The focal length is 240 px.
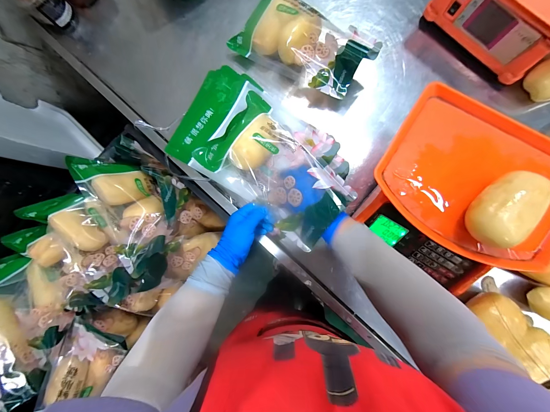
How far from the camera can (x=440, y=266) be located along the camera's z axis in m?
0.43

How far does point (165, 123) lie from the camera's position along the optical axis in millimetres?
552

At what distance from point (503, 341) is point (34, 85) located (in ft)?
4.33

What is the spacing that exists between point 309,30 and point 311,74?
0.08 meters

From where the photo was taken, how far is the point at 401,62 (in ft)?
1.72

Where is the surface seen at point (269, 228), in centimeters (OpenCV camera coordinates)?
(-1.0, 4.3, 45.2)

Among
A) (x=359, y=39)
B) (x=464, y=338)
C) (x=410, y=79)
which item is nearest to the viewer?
(x=464, y=338)

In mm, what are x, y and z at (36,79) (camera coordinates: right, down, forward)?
(-727, -387, 720)

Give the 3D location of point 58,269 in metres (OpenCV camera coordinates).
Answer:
(-0.495, 0.145, 0.541)

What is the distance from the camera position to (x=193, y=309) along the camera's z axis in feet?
1.16

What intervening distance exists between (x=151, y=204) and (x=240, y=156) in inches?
10.21

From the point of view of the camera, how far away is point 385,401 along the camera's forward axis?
18.6cm

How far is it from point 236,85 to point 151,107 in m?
0.22

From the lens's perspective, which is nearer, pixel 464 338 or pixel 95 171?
pixel 464 338

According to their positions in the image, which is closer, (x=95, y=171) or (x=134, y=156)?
(x=95, y=171)

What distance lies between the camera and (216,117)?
505mm

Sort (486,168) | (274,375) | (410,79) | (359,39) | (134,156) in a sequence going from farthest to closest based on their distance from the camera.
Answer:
1. (134,156)
2. (410,79)
3. (359,39)
4. (486,168)
5. (274,375)

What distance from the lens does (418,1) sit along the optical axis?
527mm

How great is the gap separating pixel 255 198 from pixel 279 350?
280 millimetres

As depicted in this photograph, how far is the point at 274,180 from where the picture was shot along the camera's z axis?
48.2 centimetres

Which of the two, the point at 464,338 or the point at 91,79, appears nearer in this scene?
the point at 464,338

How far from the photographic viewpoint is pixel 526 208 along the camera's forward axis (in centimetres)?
31.8

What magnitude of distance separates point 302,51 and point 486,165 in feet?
1.25
